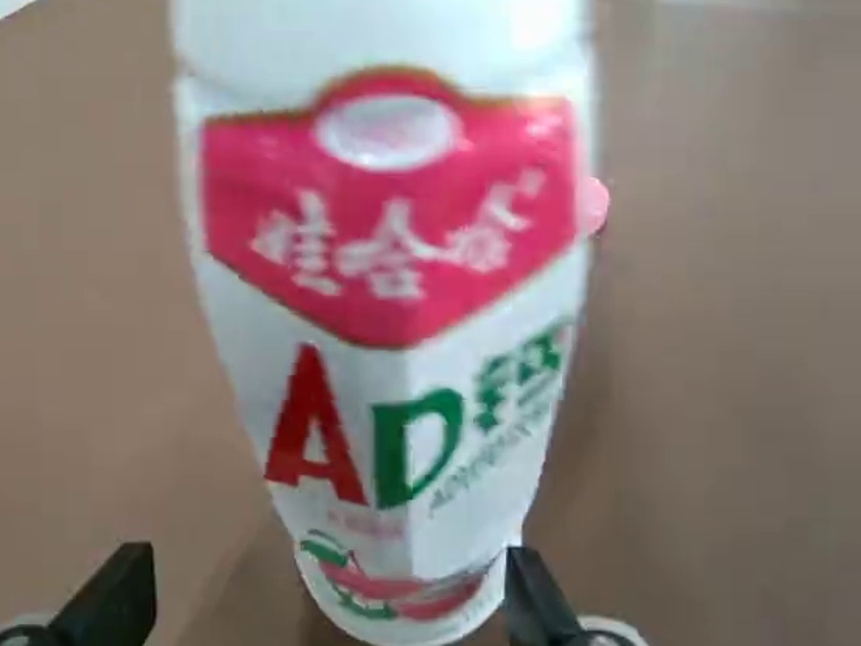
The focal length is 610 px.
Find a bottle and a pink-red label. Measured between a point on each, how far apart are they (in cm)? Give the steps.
Bottle: at (388, 131), depth ≈ 7.0 cm
Pink-red label: at (385, 210), depth ≈ 7.3 cm
Offset across the image ≈ 0.9 cm
Depth offset = 7.3 - 7.0 = 0.3 cm
Distance = √(offset across the image² + depth offset²) = √(0.9² + 0.3²) = 0.9 cm
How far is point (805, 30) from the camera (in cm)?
39.7
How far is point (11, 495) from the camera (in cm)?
21.3
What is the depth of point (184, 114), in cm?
8.1
